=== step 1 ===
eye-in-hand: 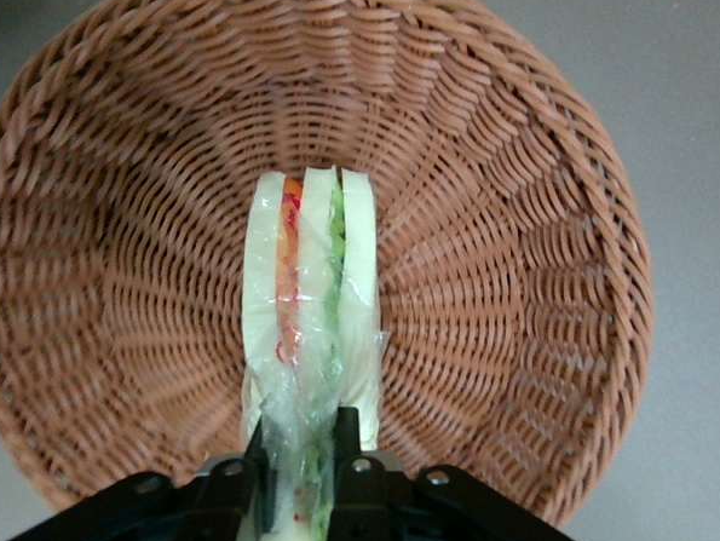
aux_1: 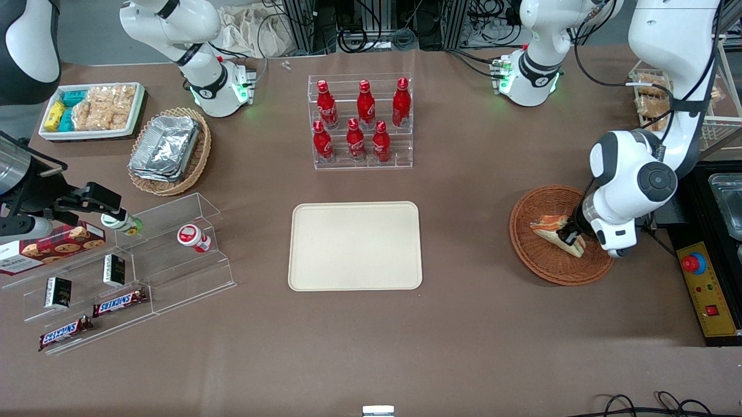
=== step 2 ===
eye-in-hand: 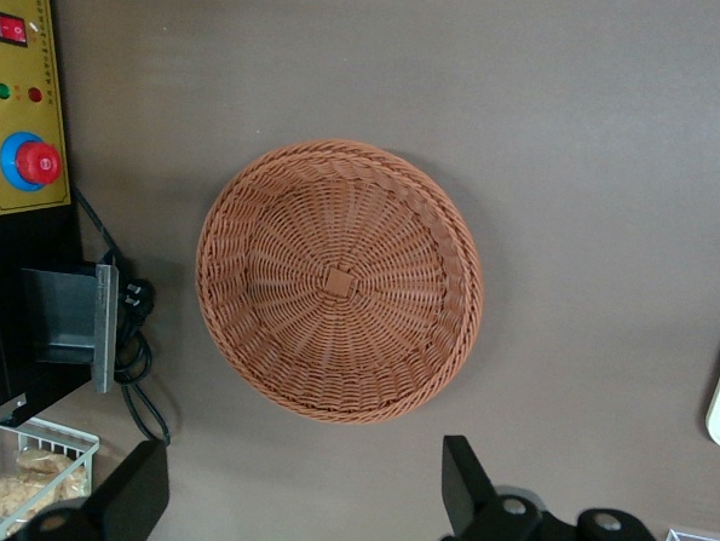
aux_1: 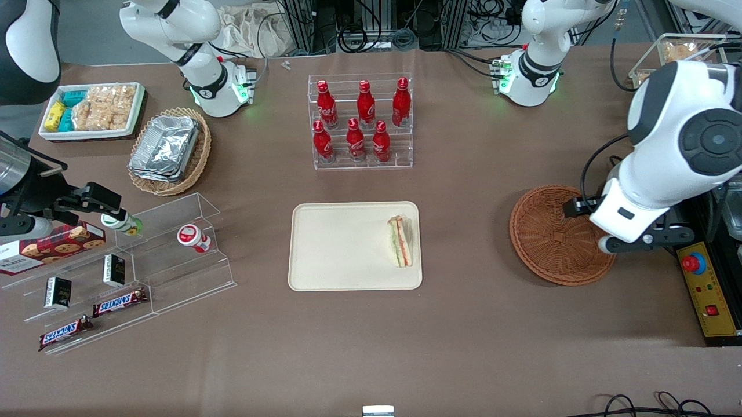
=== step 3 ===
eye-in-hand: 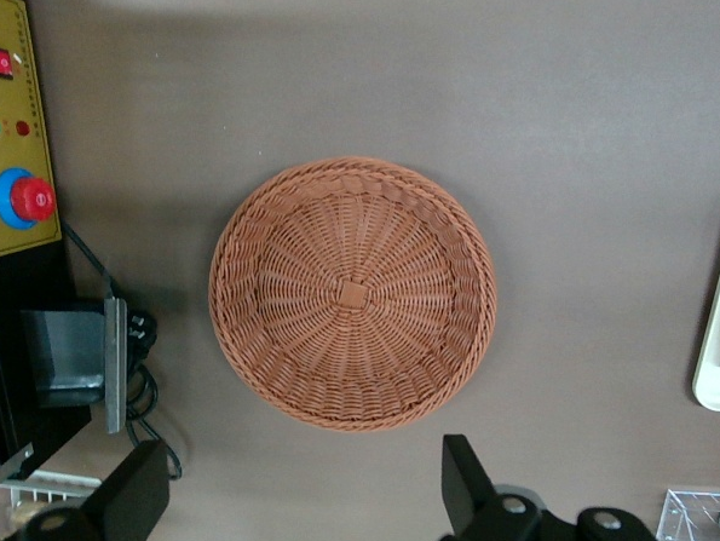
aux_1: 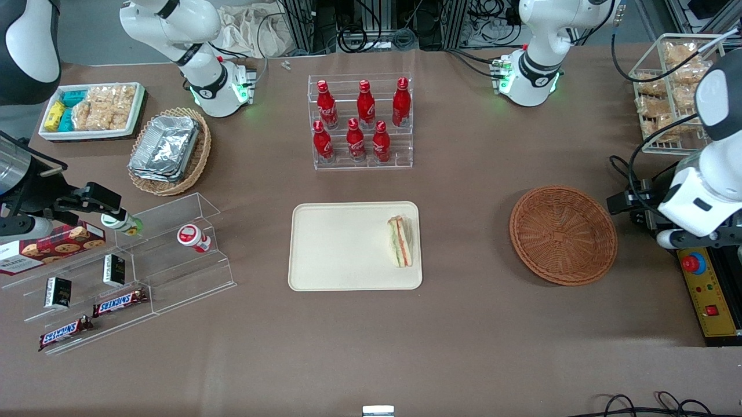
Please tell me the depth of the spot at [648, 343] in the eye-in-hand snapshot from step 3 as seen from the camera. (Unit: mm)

524

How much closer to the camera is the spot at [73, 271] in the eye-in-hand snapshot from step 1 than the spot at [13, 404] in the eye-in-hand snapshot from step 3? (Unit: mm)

224

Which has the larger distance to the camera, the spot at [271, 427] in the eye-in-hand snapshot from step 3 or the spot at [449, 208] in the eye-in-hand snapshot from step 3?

spot at [271, 427] in the eye-in-hand snapshot from step 3

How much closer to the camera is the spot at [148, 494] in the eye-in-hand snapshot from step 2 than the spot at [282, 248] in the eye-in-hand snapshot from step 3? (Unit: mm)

379

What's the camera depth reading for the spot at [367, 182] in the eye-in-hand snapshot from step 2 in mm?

475

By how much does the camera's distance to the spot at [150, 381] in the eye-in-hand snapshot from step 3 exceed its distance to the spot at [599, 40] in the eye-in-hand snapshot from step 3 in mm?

116

